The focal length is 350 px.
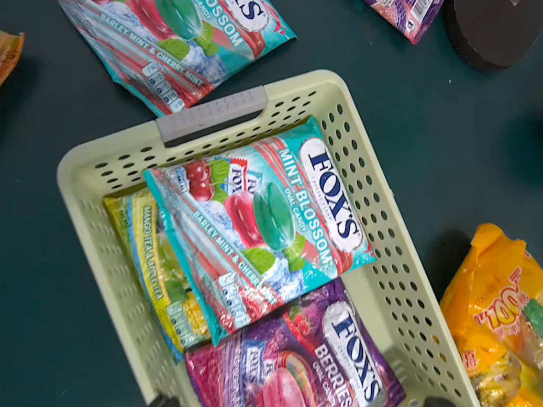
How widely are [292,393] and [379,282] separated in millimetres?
118

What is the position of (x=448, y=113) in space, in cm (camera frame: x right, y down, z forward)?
(20.2, -9.6, 38.8)

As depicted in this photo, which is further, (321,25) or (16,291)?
(321,25)

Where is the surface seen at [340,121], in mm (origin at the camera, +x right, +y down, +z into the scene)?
(57, -62, 285)

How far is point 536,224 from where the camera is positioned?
1.285 ft

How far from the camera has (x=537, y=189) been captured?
0.400m

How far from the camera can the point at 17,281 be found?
0.907 ft

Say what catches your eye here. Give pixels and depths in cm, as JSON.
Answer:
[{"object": "teal mint packet", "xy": [267, 225], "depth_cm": 27.6}, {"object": "yellow-green packet", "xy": [153, 263], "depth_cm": 27.4}]

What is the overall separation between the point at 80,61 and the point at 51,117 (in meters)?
0.051

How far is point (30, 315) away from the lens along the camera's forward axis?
0.899 ft

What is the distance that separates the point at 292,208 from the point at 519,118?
1.082ft

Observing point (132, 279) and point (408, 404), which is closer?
point (132, 279)

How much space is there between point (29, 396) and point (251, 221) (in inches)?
7.80

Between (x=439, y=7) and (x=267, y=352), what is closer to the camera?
(x=267, y=352)

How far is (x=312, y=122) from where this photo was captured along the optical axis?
1.028 ft

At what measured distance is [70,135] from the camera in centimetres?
30.1

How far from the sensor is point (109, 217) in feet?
0.929

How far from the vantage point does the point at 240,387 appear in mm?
266
